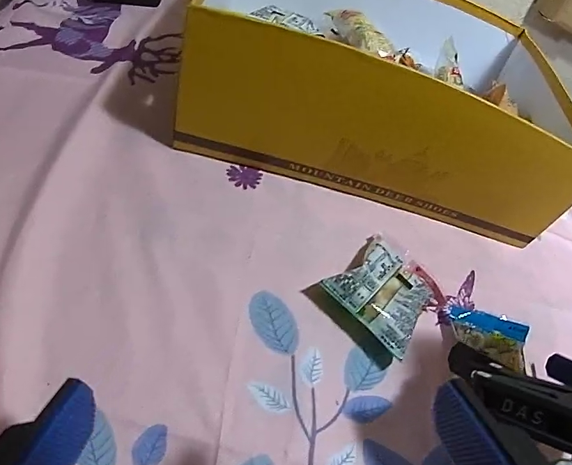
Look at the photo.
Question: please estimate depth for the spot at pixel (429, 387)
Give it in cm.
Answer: 25.8 centimetres

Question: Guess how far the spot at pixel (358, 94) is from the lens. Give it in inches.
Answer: 10.1 inches

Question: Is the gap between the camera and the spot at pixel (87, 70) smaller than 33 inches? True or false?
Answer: true

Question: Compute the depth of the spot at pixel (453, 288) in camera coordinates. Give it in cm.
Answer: 31.1 centimetres

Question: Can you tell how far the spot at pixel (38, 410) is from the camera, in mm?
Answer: 187 millimetres

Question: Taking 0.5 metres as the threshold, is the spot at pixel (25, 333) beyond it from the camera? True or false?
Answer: false

